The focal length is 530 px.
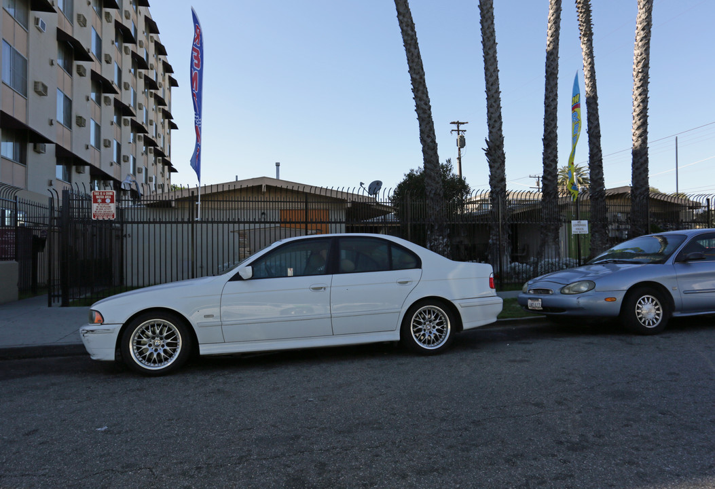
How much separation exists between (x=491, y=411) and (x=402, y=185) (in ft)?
105

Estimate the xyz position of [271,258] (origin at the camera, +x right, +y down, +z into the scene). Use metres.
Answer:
(-0.99, 0.16, 6.12)

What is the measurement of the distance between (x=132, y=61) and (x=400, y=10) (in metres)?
27.7

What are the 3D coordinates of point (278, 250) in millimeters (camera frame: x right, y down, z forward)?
(-908, 74, 6156)

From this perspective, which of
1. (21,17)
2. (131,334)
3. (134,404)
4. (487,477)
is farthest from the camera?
(21,17)

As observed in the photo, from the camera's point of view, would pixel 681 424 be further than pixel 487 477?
Yes

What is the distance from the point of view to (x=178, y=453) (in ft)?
11.4

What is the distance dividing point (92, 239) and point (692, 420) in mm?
12223

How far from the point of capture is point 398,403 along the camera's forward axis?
4.48m

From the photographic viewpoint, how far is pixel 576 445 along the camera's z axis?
3.50m

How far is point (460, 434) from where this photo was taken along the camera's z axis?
12.2ft

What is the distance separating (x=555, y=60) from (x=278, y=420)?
15.5m

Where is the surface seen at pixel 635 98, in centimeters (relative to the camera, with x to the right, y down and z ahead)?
(836, -440, 1606)

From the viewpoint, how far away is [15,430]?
400 centimetres

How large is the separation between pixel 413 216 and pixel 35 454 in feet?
34.0

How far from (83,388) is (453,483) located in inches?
155

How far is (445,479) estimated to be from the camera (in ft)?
9.94

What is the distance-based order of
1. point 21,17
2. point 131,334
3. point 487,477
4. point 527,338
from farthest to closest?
1. point 21,17
2. point 527,338
3. point 131,334
4. point 487,477

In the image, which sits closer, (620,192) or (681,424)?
(681,424)

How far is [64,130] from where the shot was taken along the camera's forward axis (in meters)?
23.5

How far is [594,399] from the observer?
4469 mm

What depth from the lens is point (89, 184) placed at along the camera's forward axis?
88.8 feet
